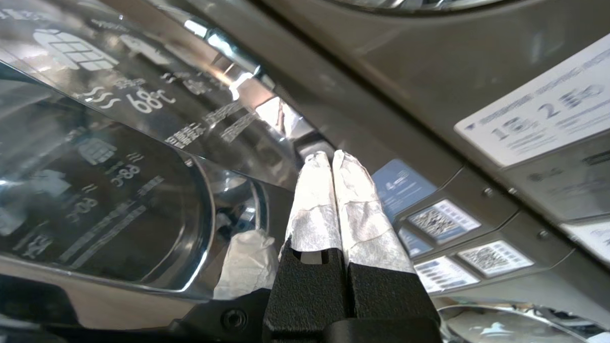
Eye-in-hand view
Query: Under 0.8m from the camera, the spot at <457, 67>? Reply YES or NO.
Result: YES
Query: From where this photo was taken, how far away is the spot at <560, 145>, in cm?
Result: 36.7cm
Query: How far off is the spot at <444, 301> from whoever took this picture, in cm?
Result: 75.3cm
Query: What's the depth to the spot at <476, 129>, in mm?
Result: 402mm
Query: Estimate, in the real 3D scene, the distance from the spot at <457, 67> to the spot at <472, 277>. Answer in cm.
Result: 48.0cm
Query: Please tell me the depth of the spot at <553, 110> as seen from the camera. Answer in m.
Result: 0.341m
